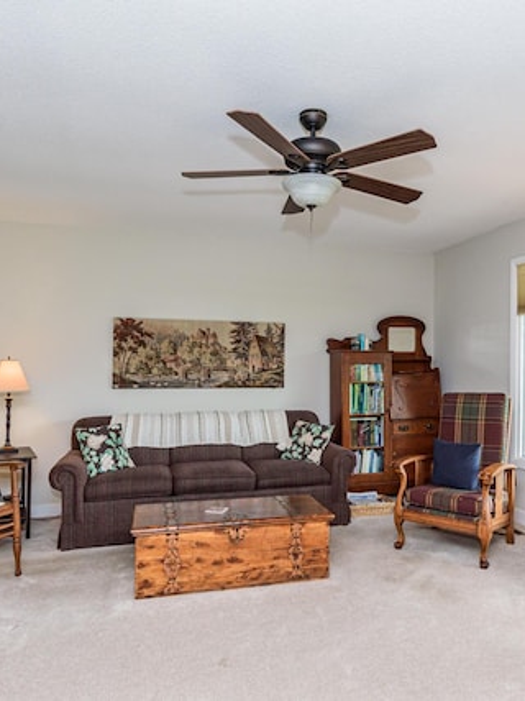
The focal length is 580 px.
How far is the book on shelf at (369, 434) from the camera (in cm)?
553.9
